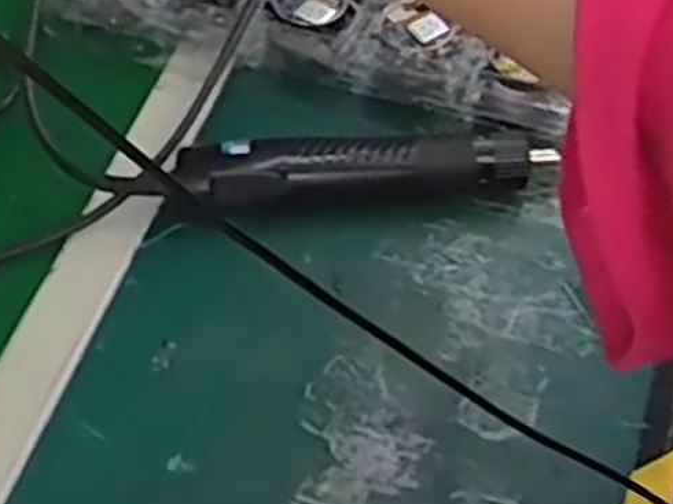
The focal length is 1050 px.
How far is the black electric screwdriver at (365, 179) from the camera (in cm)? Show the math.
Edge pixels: (172, 176), (561, 159)
Actual size across the line of sight ≈ 22.0 cm
Size in pixels = √((561 - 172)² + (176 - 159)²) = 389 px
Distance = focal length · actual size / size in pixels = 1050 · 22.0 / 389 = 59.4 cm
